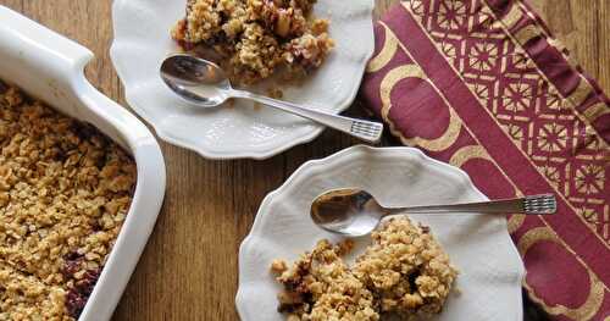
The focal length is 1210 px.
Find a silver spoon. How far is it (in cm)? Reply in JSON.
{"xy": [371, 211], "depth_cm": 68.9}
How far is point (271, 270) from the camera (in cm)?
68.7
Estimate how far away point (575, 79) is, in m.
0.698
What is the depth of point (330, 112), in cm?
69.9
